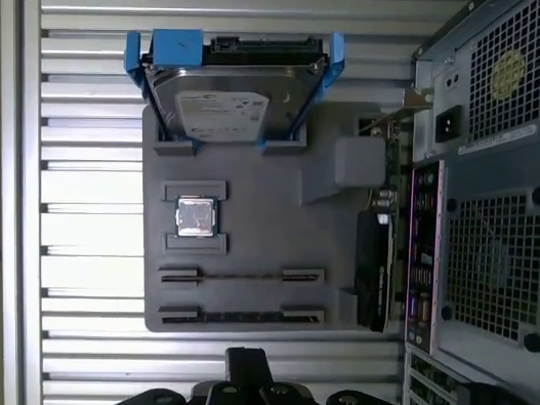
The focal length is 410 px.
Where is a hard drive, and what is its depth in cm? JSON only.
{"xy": [231, 89], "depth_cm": 24.1}
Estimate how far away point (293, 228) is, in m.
0.367
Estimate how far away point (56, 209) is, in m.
0.374
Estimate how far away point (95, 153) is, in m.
0.371
